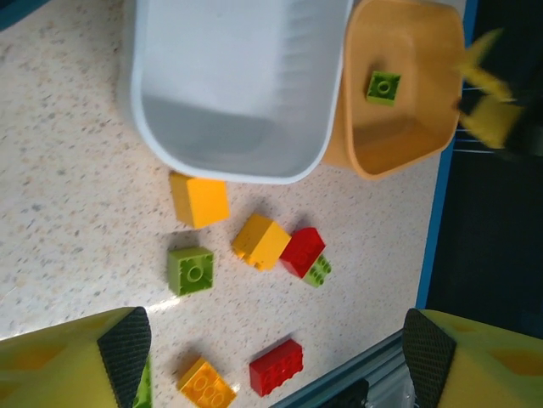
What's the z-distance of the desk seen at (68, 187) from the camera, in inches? roughly 8.4 in
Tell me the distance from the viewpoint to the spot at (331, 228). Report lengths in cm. roughly 40.6 cm
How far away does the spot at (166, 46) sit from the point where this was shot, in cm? roughly 23.6 cm
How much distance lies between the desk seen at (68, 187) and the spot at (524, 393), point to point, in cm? roughly 24.1 cm
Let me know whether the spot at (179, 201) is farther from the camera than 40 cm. no
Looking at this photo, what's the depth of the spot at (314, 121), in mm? roughly 278 mm
